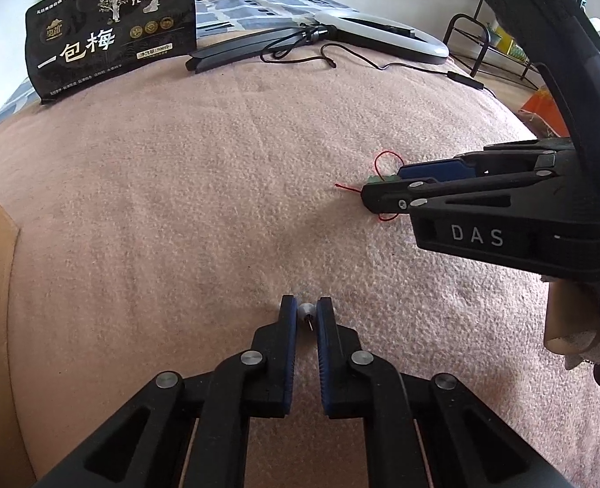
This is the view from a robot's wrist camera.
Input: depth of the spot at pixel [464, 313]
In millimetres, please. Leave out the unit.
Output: 130
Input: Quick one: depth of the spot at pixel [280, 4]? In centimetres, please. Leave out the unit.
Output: 51.5
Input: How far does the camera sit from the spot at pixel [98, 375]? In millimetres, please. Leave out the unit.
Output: 95
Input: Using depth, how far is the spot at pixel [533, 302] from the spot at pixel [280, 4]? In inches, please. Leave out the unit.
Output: 31.6
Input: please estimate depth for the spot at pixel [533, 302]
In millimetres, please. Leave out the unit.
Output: 136
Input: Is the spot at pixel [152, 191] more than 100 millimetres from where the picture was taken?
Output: yes
